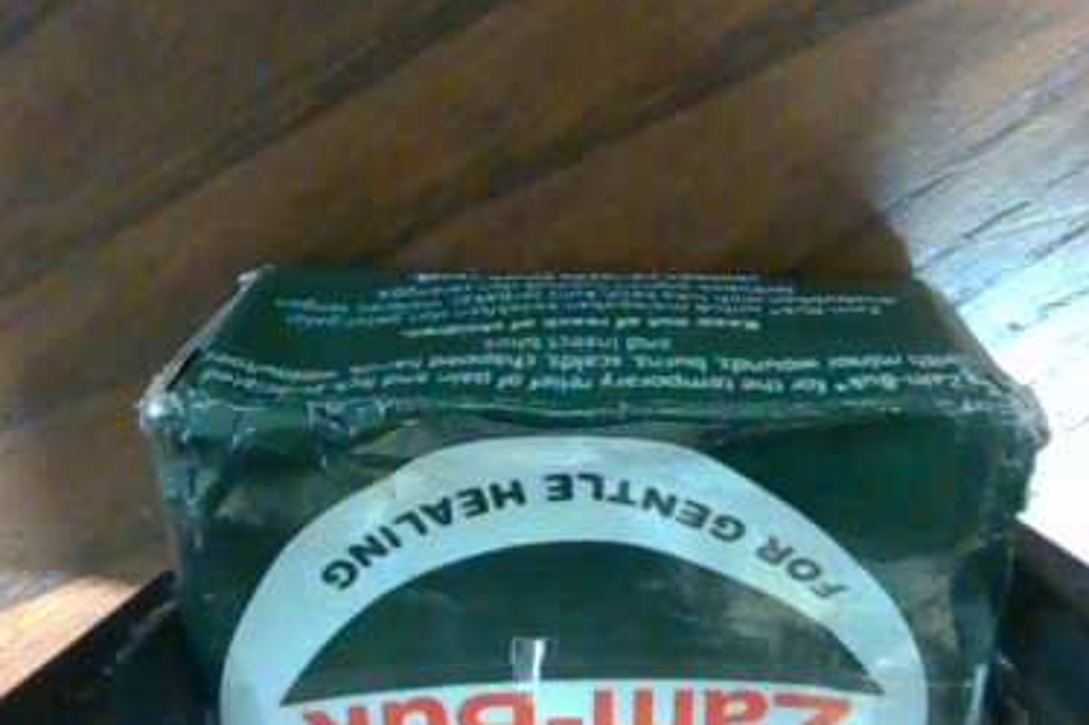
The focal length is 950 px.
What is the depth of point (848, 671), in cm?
7.0
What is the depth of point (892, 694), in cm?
7.1
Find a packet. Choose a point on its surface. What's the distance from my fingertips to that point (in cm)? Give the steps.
Where the fingertips would meet: pixel (571, 598), depth ≈ 9.5 cm
Packet: pixel (592, 513), depth ≈ 6.7 cm
Forward = object depth - fingertip depth = 6.7 - 9.5 = -2.8 cm
Right of the fingertips ≈ 0.2 cm
Down from the fingertips ≈ -1.6 cm
Straight-line distance = √(forward² + right² + down²) = √((-2.8)² + 0.2² + (-1.6)²) = 3.2 cm
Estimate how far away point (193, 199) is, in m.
0.09
